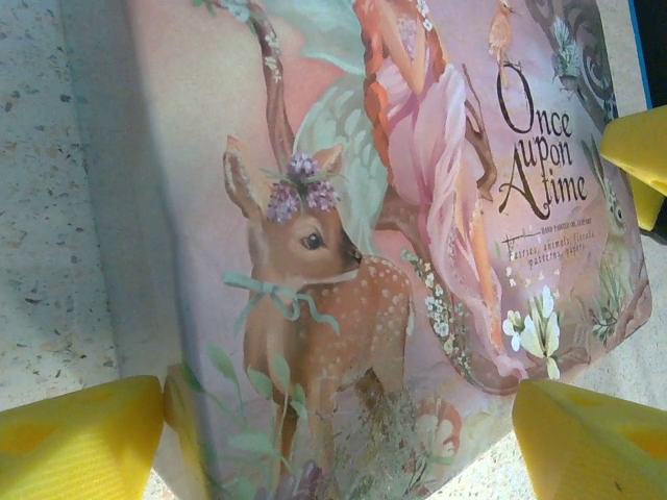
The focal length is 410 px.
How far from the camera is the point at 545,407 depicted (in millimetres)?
81

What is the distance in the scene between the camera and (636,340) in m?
0.422

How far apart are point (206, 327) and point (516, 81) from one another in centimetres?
14.1

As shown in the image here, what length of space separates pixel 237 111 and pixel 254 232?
0.025 m

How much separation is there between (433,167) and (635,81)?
58.6cm

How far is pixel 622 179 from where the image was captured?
7.97 inches

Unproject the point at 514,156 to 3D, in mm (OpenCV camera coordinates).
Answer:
(64, -33, 143)

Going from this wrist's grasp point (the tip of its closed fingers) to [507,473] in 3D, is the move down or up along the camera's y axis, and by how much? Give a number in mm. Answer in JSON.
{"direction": "down", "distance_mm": 111}

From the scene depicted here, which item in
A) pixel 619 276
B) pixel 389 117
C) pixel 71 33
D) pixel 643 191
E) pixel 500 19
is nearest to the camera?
pixel 389 117

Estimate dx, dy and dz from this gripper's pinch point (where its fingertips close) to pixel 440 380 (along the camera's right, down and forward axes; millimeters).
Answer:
(27, 1, 15)

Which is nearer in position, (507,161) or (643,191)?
(507,161)

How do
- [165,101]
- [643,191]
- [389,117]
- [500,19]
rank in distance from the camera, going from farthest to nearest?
[643,191] > [500,19] > [389,117] > [165,101]

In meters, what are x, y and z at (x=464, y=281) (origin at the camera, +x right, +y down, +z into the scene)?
(0.038, 0.009, 0.117)

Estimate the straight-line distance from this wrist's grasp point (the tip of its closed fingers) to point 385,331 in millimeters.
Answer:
19

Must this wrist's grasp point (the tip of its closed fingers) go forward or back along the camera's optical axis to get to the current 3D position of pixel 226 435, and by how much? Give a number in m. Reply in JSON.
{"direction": "back", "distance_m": 0.019}

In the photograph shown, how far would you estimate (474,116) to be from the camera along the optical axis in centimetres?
13.0

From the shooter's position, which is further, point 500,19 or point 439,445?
point 500,19

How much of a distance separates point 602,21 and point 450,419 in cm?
56.4

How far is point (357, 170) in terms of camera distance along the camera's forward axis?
3.77 inches

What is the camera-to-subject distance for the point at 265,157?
8.3cm

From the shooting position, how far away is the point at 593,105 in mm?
188

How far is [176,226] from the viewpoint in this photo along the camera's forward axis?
0.073 meters

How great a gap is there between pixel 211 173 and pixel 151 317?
0.120 feet

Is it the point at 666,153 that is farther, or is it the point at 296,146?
the point at 666,153

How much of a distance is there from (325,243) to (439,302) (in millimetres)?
40

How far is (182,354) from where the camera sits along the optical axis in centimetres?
7.4

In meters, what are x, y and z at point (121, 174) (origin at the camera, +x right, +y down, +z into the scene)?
(-0.051, -0.018, 0.096)
